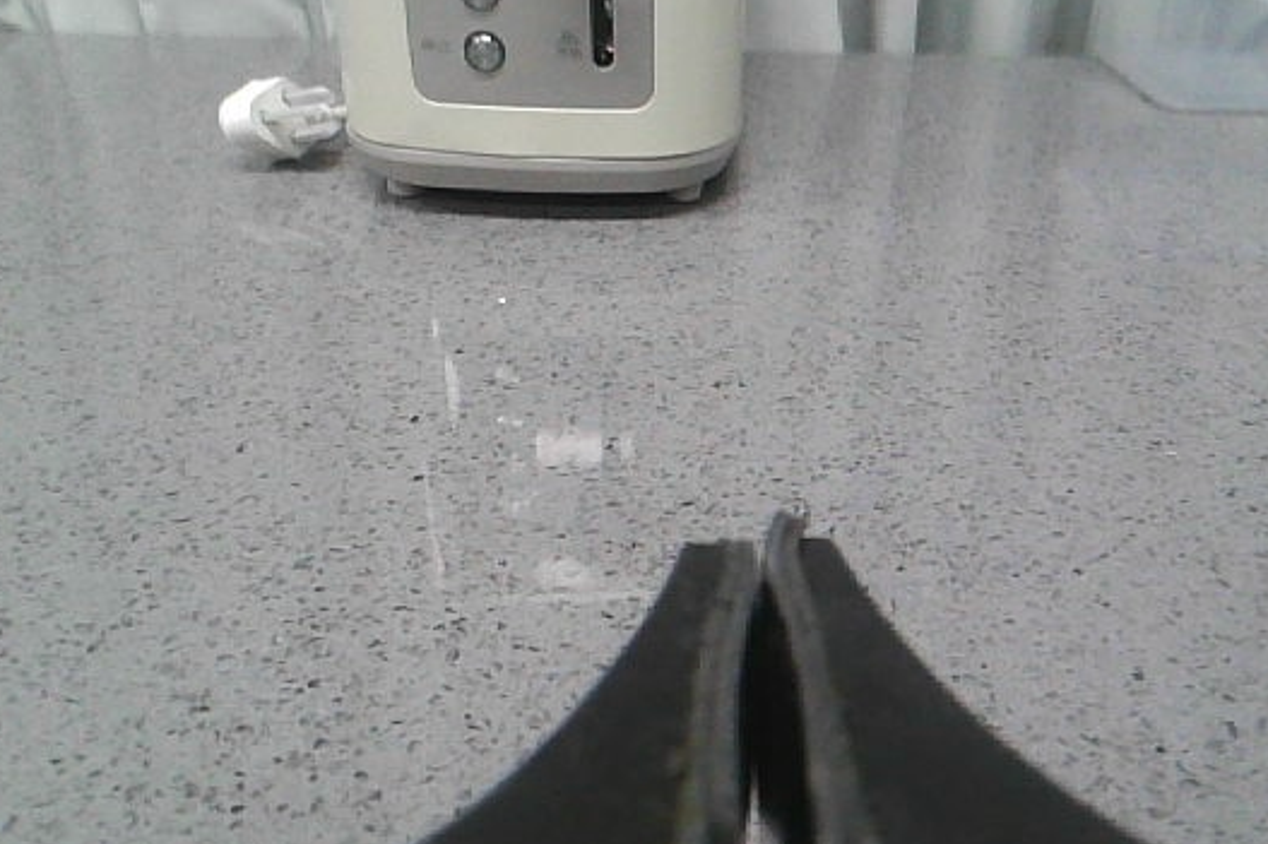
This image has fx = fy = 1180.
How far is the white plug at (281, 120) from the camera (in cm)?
46.4
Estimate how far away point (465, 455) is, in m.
0.304
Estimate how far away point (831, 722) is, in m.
0.081
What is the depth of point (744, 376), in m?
0.345
